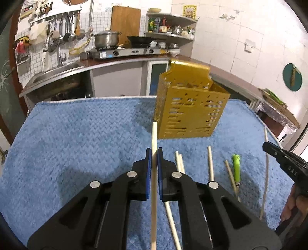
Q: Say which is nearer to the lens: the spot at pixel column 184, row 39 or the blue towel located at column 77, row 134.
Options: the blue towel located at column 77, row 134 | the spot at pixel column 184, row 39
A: the blue towel located at column 77, row 134
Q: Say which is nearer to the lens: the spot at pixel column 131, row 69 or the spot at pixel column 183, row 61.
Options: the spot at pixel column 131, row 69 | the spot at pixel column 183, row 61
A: the spot at pixel column 183, row 61
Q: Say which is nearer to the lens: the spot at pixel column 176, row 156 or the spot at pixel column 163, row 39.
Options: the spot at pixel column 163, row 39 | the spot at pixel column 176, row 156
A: the spot at pixel column 176, row 156
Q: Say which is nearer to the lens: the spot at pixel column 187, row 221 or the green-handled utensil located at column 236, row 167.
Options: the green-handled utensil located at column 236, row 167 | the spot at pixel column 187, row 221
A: the spot at pixel column 187, row 221
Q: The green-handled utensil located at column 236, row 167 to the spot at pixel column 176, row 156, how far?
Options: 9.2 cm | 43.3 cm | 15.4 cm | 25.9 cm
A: 15.4 cm
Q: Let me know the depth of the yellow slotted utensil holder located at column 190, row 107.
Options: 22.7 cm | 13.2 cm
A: 22.7 cm
